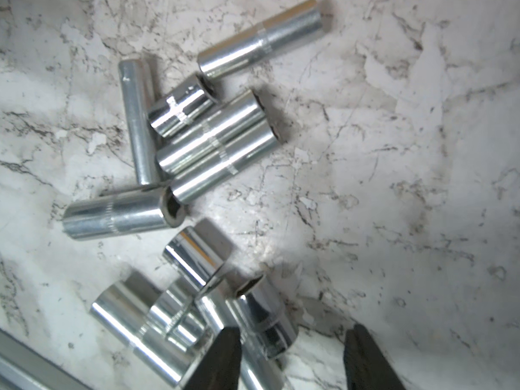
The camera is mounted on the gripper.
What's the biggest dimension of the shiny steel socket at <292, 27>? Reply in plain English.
1.9 in.

